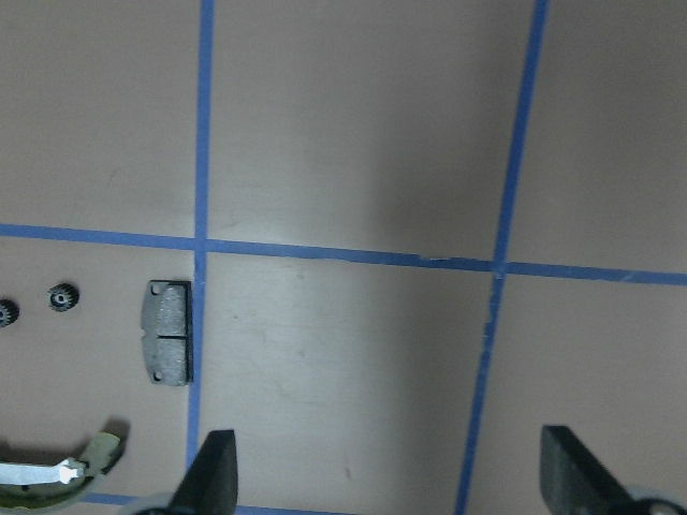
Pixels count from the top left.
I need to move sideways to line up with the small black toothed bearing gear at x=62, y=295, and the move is 9.6 in left.
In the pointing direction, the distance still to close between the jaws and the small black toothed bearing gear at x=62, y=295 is 9.4 in.
